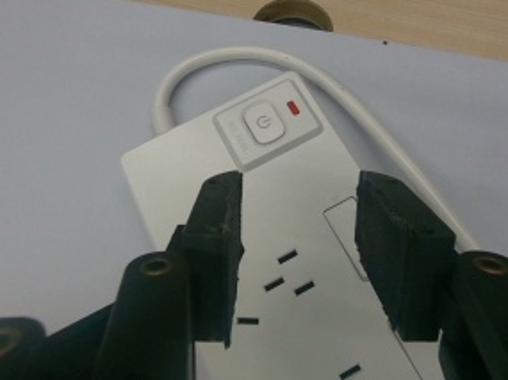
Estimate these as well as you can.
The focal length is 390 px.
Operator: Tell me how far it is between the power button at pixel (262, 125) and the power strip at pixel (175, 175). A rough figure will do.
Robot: My estimate is 4 cm.
